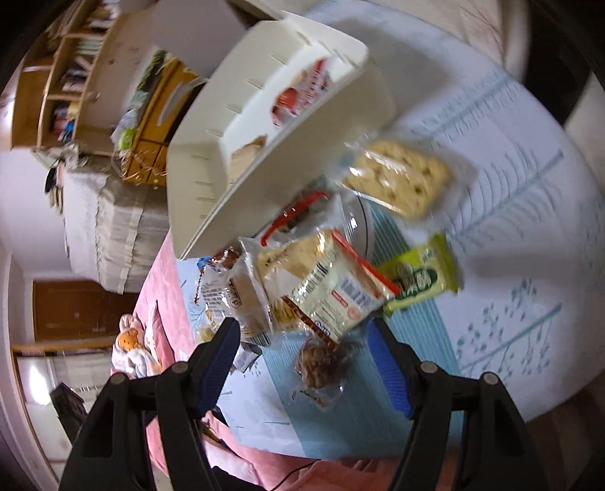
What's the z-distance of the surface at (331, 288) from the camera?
I'd say 18.1cm.
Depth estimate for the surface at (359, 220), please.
20.6cm or so.
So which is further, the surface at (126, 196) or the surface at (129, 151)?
The surface at (126, 196) is the farther one.
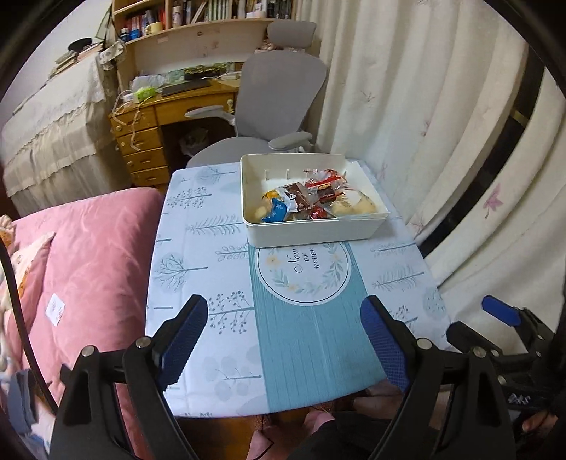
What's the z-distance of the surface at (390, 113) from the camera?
I'd say 51.8cm.
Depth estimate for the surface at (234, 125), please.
106.7cm or so.
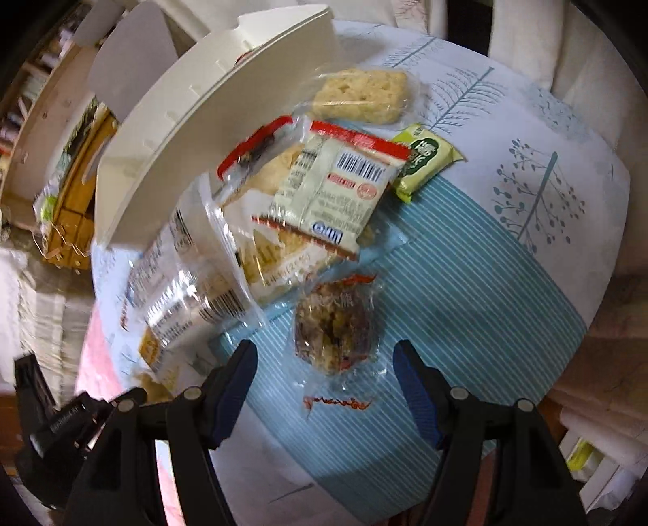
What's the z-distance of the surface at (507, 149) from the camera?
I'd say 13.6cm.
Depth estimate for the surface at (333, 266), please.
16.6cm or so.
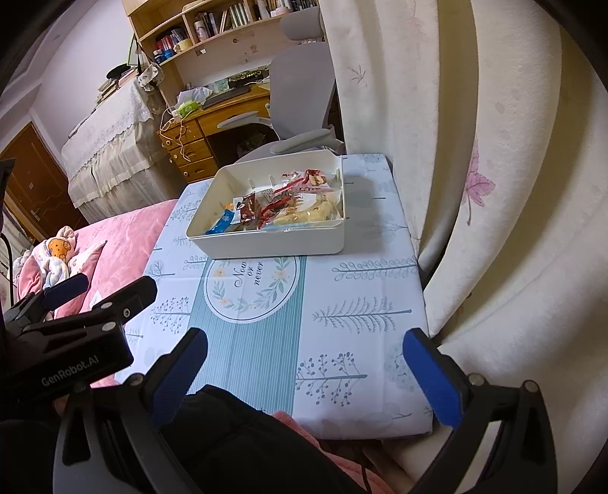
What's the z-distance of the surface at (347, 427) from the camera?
I'd say 27.6cm.
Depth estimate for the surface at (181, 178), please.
153.1cm or so.
